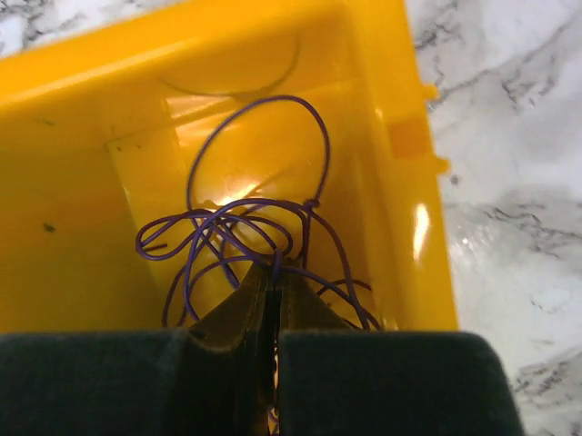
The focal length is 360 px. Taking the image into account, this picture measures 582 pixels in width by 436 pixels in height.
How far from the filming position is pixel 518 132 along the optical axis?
0.13 meters

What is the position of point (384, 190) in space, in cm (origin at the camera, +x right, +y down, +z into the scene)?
(1.8, -0.6, 6.9)

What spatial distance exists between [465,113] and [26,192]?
151 millimetres

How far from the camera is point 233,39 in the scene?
67 mm

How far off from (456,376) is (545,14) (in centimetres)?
14.7

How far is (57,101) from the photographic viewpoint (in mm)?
75

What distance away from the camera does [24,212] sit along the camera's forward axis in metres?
0.10

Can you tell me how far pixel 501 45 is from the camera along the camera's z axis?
128 mm

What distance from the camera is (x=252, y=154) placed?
5.57 inches

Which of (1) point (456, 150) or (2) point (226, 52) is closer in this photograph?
(2) point (226, 52)

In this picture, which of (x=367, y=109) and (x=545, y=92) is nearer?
(x=367, y=109)

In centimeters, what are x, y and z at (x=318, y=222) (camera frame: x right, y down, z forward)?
(1.0, 0.1, 14.5)

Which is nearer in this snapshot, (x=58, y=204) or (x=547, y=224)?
(x=58, y=204)

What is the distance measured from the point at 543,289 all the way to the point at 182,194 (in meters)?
0.15

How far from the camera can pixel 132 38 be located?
0.218ft

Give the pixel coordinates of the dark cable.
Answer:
(244, 221)

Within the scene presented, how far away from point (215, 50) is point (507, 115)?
11.5 cm

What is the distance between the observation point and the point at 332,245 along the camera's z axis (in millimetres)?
147
